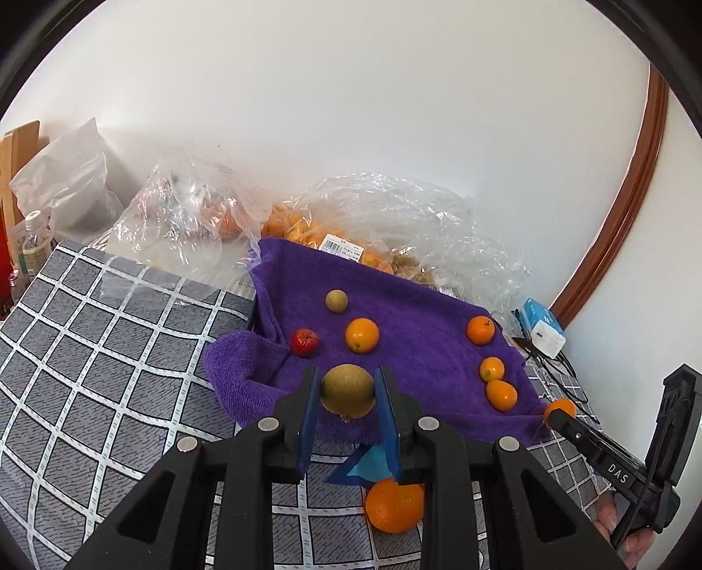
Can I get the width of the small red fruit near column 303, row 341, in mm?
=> roughly 23 mm
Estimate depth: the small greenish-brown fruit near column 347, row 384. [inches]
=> roughly 4.5 in
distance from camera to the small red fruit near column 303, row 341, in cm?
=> roughly 21.4 cm
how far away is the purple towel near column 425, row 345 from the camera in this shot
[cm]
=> roughly 30.4 cm
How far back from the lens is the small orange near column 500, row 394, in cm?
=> roughly 25.0 cm
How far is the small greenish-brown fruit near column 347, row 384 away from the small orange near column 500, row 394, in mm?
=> roughly 227 mm
